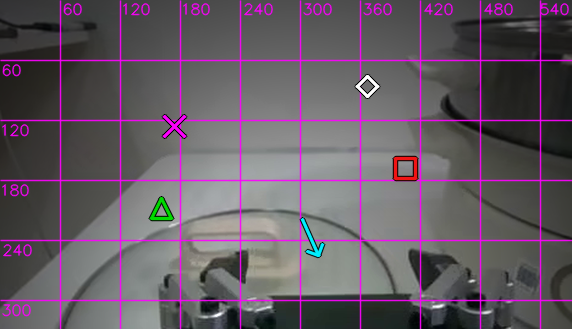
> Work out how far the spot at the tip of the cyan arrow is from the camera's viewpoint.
16.0 inches
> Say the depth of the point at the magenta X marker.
27.7 inches
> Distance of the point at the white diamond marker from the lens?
25.1 inches
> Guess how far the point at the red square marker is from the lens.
23.7 inches
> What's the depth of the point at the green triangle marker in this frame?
20.7 inches
